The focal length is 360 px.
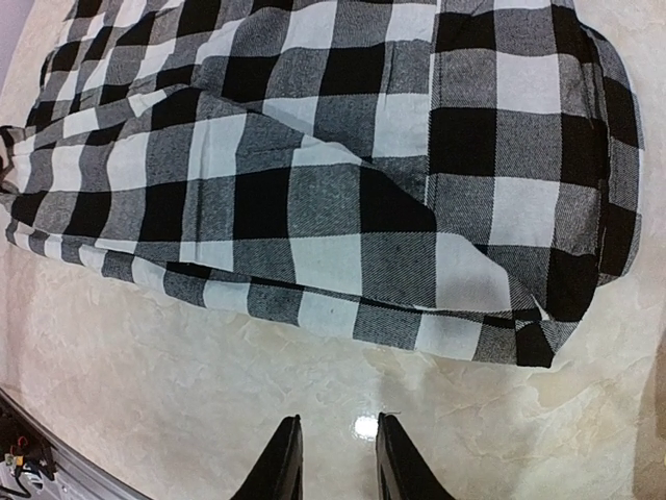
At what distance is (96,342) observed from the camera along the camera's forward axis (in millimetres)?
276

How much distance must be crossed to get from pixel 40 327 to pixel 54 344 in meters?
0.038

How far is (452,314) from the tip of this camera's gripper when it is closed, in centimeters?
10.3

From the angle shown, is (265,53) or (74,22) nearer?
(265,53)

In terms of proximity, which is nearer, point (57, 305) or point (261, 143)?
point (261, 143)

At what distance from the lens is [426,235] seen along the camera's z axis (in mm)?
170

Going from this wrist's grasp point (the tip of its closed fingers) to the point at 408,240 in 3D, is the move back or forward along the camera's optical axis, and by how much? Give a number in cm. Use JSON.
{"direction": "forward", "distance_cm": 7.9}

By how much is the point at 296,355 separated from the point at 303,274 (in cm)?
6.2

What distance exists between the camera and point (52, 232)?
0.271 meters

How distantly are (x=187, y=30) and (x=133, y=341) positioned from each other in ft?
0.884

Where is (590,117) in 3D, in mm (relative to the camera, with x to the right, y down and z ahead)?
(144, -74, 155)

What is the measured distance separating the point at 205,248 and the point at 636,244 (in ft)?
0.853

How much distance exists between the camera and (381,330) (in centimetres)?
18.7

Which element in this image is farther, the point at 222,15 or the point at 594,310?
the point at 222,15

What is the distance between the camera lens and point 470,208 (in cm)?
18.8

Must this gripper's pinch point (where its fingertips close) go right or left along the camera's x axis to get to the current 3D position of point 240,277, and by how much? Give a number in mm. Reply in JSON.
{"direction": "left", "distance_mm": 60}

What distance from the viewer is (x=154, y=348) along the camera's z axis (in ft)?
0.835

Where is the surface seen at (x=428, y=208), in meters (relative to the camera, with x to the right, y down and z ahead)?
(0.049, -0.021, 0.184)

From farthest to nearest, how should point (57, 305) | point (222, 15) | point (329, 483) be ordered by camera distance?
point (57, 305), point (222, 15), point (329, 483)

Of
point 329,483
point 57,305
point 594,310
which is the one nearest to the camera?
point 594,310

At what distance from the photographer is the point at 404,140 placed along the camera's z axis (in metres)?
0.200

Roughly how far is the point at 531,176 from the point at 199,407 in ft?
0.909

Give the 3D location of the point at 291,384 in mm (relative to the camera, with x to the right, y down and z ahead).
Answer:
(-29, 90, 222)

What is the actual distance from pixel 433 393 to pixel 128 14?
44.0cm

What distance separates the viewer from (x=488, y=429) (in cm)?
18.8

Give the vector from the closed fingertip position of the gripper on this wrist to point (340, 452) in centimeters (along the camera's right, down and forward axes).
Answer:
(0.3, 8.4, 11.9)

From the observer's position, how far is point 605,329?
0.558 feet
